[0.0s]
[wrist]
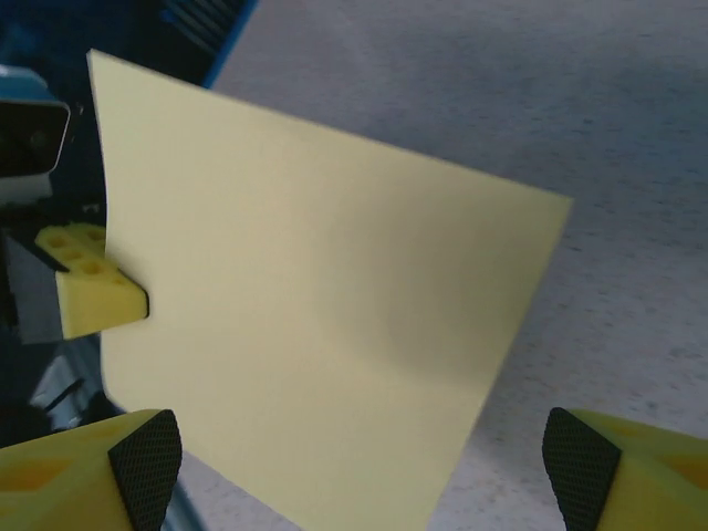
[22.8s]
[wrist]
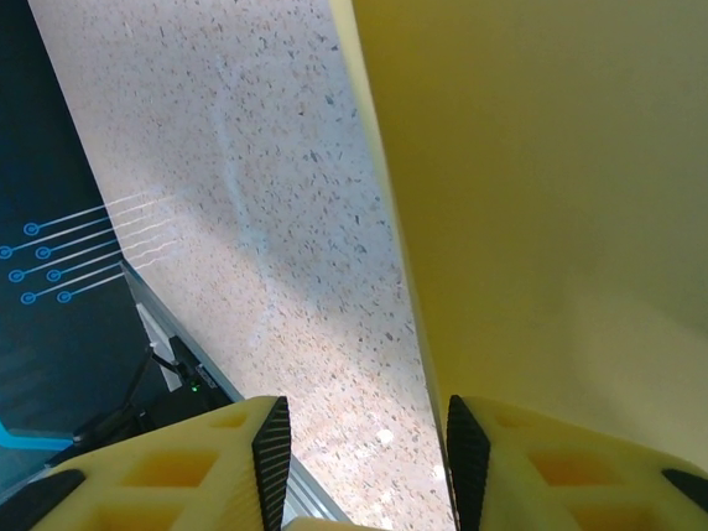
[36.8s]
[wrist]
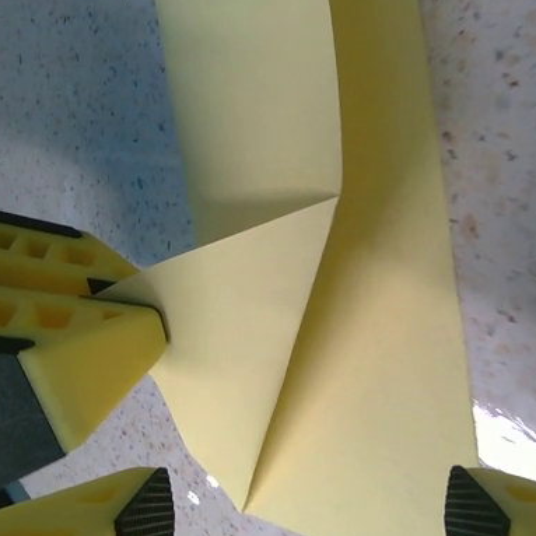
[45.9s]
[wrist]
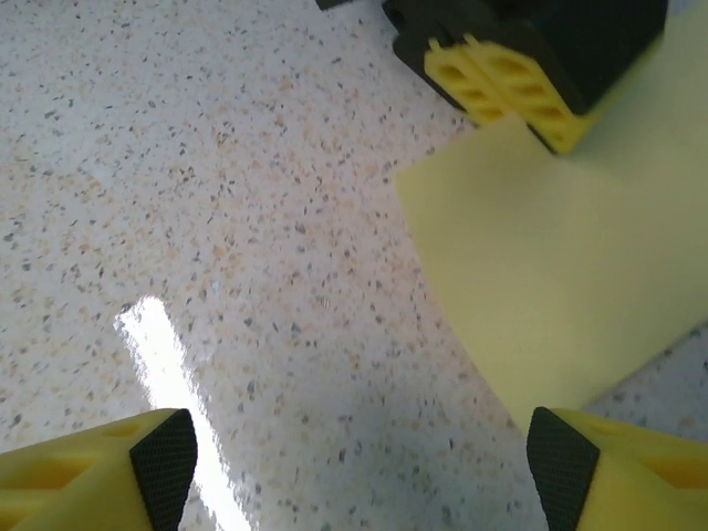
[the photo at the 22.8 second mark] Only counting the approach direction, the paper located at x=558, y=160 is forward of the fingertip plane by 3.2 centimeters.
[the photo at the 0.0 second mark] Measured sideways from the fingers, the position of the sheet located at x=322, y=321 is 1.4 centimeters to the left.
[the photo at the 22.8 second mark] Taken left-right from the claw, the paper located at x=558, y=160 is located 4.1 centimeters to the right.
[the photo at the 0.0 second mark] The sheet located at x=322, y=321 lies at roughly 16.6 centimeters from the camera.
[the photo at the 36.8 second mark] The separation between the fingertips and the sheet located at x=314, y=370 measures 6.4 centimeters.
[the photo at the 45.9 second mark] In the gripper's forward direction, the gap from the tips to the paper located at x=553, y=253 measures 7.3 centimeters.
